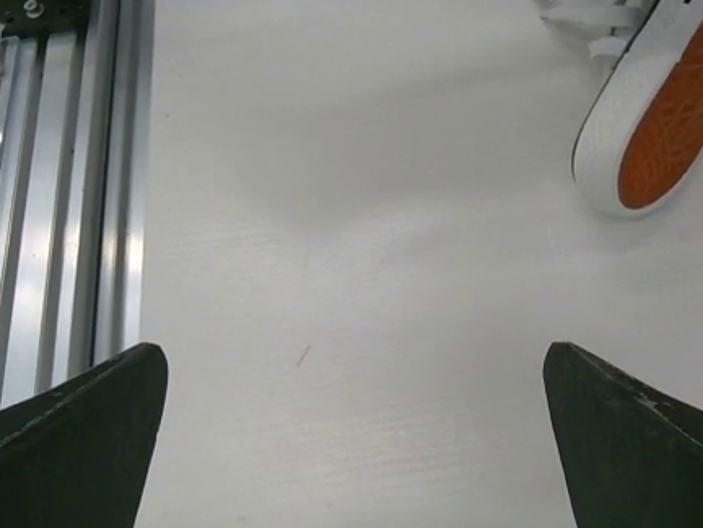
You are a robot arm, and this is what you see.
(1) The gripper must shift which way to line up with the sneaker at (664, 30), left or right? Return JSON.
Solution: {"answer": "right"}
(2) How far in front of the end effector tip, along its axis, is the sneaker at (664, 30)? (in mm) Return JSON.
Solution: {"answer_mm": 198}
